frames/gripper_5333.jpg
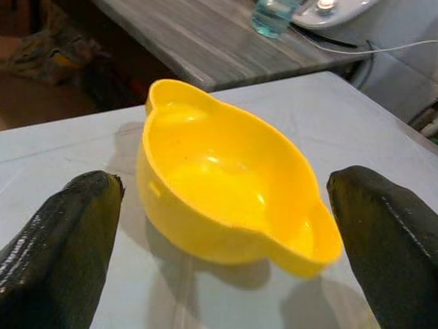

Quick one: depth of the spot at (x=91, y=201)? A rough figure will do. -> 8 cm
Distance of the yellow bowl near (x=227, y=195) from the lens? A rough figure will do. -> 23 cm
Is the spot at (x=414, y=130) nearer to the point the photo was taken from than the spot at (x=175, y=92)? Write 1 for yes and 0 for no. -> 0
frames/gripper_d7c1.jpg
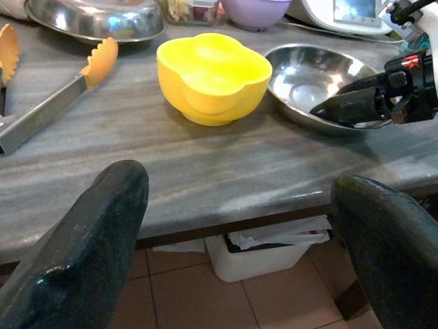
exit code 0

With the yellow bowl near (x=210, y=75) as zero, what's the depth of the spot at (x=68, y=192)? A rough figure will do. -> -11 cm
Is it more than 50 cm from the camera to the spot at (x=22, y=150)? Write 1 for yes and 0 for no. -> 0
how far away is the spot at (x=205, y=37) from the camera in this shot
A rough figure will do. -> 30 cm
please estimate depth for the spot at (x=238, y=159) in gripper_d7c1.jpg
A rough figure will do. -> 24 cm
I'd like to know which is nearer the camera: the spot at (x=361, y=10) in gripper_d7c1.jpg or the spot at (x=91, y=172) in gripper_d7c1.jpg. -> the spot at (x=91, y=172) in gripper_d7c1.jpg
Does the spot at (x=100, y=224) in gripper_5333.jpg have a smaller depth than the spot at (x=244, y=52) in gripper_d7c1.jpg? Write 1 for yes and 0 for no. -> 1
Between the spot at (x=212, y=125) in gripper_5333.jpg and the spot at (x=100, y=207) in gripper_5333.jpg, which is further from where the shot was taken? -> the spot at (x=212, y=125) in gripper_5333.jpg
